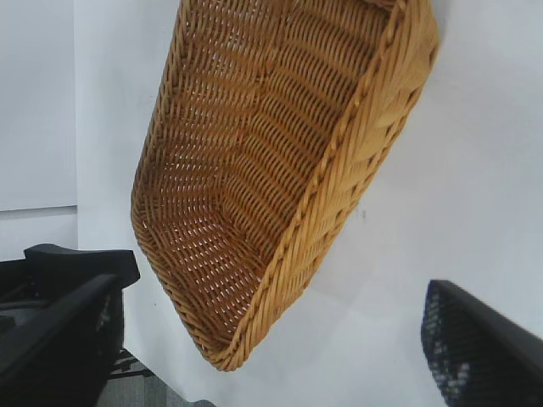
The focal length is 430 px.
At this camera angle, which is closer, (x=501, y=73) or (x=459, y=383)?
(x=459, y=383)

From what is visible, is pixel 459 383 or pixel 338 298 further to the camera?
pixel 338 298

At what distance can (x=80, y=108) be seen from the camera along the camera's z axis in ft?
2.17

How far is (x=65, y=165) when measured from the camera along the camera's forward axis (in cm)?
73.0

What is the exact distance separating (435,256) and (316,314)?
0.360 feet

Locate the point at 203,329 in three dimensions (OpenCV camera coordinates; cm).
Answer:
(-4.8, 9.2, 29.6)

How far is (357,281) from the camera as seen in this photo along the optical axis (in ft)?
1.00

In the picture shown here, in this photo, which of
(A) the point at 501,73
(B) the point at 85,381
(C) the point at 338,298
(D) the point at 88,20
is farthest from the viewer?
(D) the point at 88,20

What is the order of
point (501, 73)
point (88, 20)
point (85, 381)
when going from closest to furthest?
point (85, 381) → point (501, 73) → point (88, 20)

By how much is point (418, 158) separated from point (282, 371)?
20.9 cm

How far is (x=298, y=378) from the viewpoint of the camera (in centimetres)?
34.9

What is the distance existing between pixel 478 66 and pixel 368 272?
0.14 meters

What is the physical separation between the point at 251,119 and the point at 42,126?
0.47m

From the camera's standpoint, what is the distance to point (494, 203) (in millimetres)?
240

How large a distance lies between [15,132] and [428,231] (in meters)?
0.65

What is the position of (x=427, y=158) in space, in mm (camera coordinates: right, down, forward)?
(93, -21, 267)

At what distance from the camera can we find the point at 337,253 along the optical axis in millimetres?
317

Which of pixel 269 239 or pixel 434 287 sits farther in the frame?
pixel 269 239

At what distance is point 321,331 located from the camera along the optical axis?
33.0 centimetres

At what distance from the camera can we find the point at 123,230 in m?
0.57

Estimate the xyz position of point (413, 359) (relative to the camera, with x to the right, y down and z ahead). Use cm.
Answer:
(8.7, 10.4, 27.5)

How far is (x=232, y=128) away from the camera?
1.225ft

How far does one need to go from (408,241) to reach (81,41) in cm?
58.4
